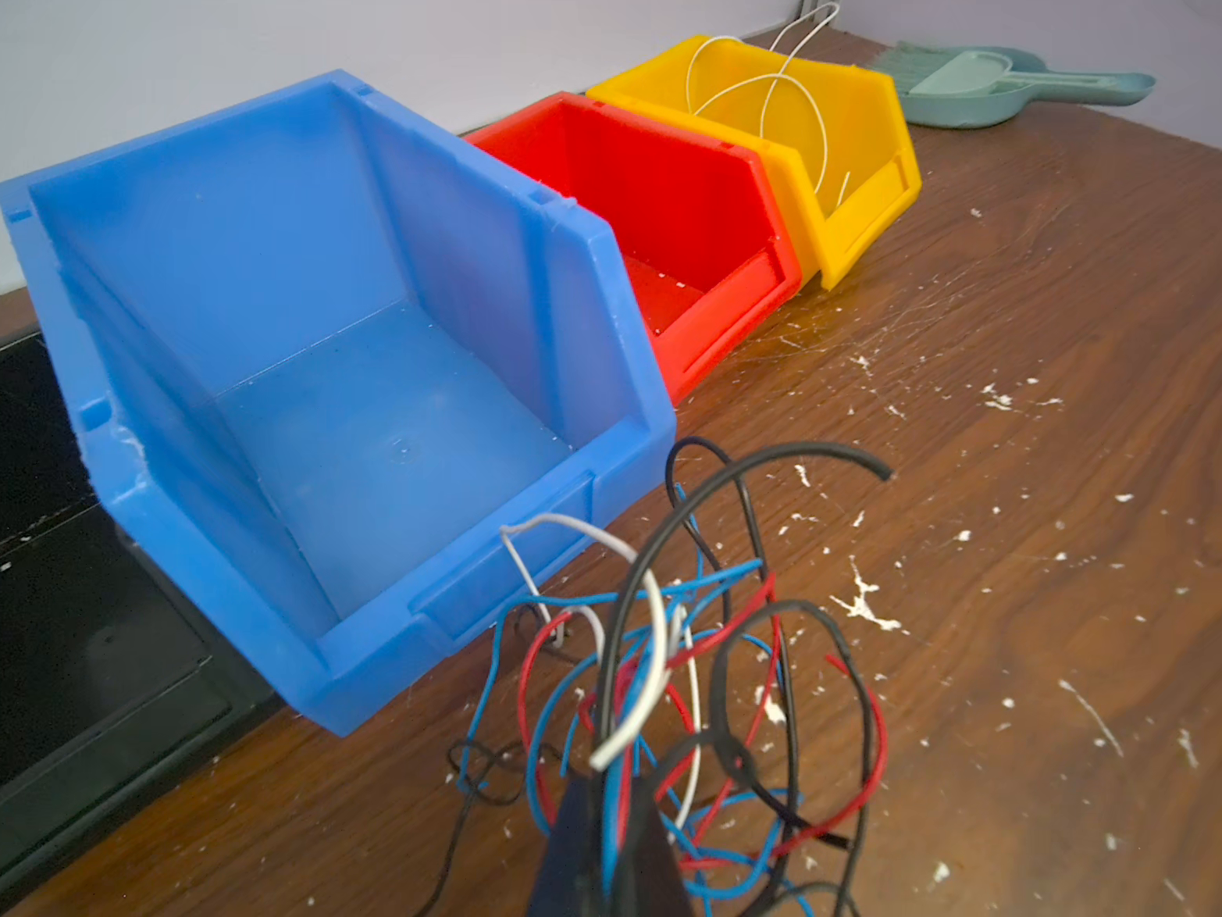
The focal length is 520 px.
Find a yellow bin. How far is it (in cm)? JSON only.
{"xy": [838, 219], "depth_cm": 29.3}
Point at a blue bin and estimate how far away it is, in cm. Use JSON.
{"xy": [343, 322], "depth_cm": 32.4}
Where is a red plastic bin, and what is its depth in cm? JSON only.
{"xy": [682, 196], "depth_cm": 30.7}
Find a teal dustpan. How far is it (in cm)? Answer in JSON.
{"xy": [963, 88], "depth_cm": 44.6}
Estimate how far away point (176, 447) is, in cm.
16.2
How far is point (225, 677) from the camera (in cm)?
16.8
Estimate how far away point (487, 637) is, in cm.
21.4
